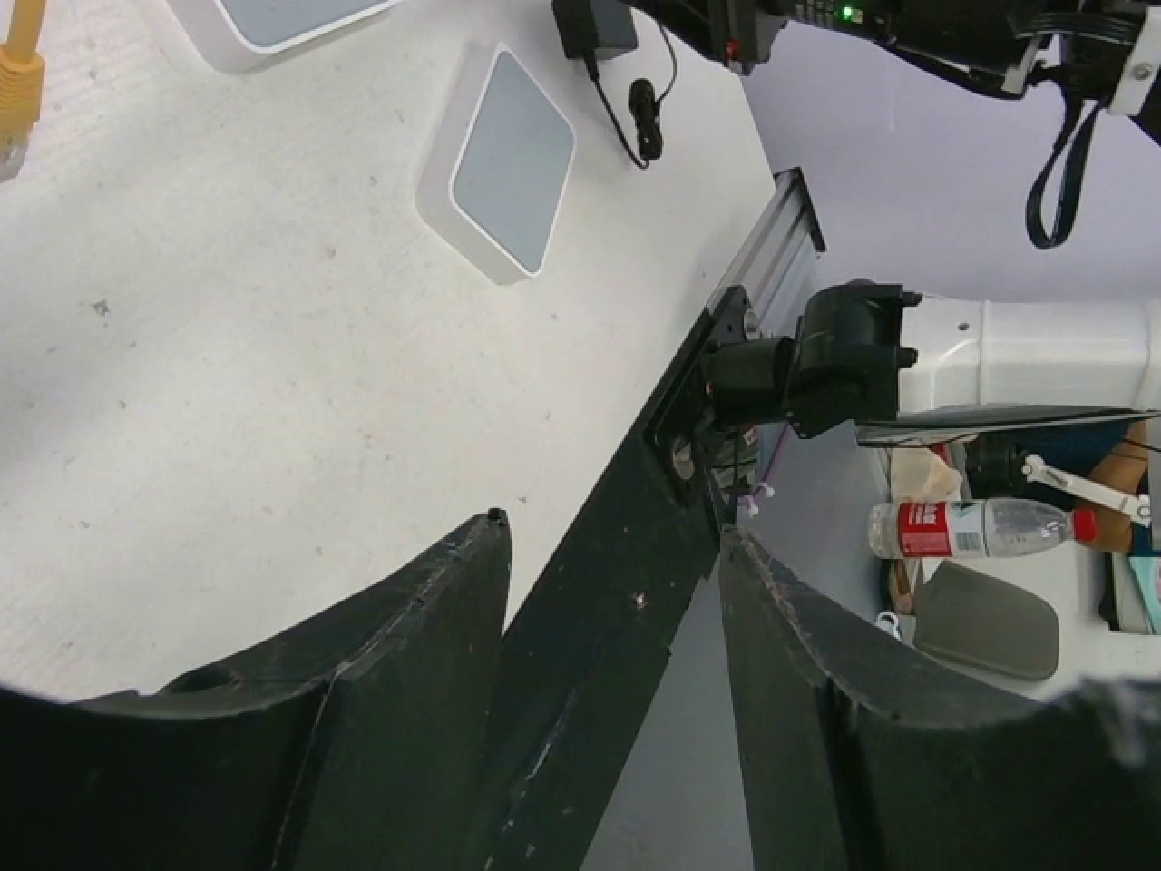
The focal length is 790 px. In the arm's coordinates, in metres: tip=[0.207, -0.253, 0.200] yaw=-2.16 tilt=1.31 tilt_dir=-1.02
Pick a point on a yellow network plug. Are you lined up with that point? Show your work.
Yellow network plug: at (9, 89)
Where the gripper would land, going straight down: (124, 553)
Error right in the picture ≈ -0.060 m
Error up in the picture ≈ 0.116 m
Picture right, in the arm's axes = (cos(yaw), sin(yaw)) = (cos(-2.16), sin(-2.16)) = (-0.556, -0.831)
Picture up, in the arm's axes = (-sin(yaw), cos(yaw)) = (0.831, -0.556)
Move = error right × picture right + error up × picture up = -0.060 × (-0.556, -0.831) + 0.116 × (0.831, -0.556) = (0.130, -0.015) m
New position = tip + move = (0.207, -0.253) + (0.130, -0.015) = (0.337, -0.268) m
Length of the move = √(0.130² + (-0.015)²) = 0.131 m
Lined up (within 0.02 m)? 0.131 ≥ 0.02, so no
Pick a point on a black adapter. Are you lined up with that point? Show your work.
Black adapter: at (612, 37)
Where the gripper would land, going straight down: (124, 553)
Error right in the picture ≈ 0.218 m
Error up in the picture ≈ 0.320 m
Picture right, in the arm's axes = (cos(yaw), sin(yaw)) = (cos(-2.16), sin(-2.16)) = (-0.556, -0.831)
Picture up, in the arm's axes = (-sin(yaw), cos(yaw)) = (0.831, -0.556)
Move = error right × picture right + error up × picture up = 0.218 × (-0.556, -0.831) + 0.320 × (0.831, -0.556) = (0.145, -0.359) m
New position = tip + move = (0.207, -0.253) + (0.145, -0.359) = (0.352, -0.612) m
Length of the move = √(0.145² + (-0.359)²) = 0.387 m
Lined up (within 0.02 m)? 0.387 ≥ 0.02, so no
